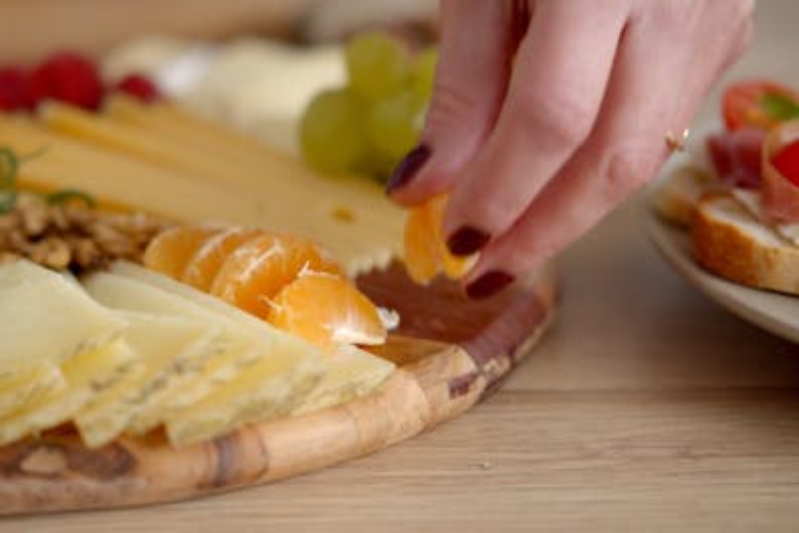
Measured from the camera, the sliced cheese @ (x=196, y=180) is 0.590 m away.
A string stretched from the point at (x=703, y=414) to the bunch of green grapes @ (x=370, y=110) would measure 0.191 m.
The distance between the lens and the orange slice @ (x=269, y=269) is 0.466 m.
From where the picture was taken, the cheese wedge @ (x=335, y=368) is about 0.434 m away.
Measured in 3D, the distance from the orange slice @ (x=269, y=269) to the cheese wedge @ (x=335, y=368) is 0.044 m.
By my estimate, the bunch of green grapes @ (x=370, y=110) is 0.605 m from the camera.
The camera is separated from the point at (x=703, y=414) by 0.459 m.
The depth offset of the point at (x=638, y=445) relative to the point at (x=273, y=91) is -0.242 m.
